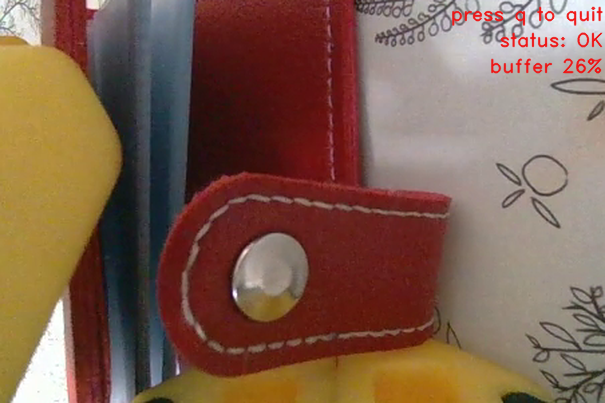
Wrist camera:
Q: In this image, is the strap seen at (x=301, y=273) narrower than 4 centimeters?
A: yep
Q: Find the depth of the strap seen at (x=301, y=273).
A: roughly 5.8 centimeters
